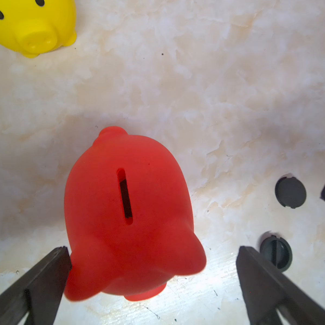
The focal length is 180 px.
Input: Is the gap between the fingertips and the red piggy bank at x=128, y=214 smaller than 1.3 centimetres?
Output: Nope.
